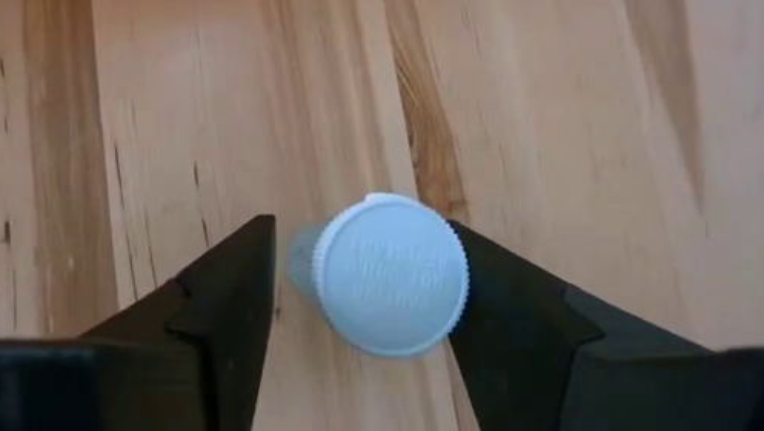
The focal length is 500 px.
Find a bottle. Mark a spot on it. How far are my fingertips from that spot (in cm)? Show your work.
Where the fingertips would meet: at (362, 245), depth ≈ 11.0 cm
Bottle: at (385, 276), depth ≈ 8.3 cm
Forward = object depth − fingertip depth = 8.3 − 11.0 = -2.7 cm
Right of the fingertips ≈ 0.1 cm
Down from the fingertips ≈ 0.0 cm
Straight-line distance = √(forward² + right² + down²) = √((-2.7)² + 0.1² + 0.0²) = 2.7 cm
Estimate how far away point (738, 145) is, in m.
0.187
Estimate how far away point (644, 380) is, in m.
0.049
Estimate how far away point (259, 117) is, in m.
0.147
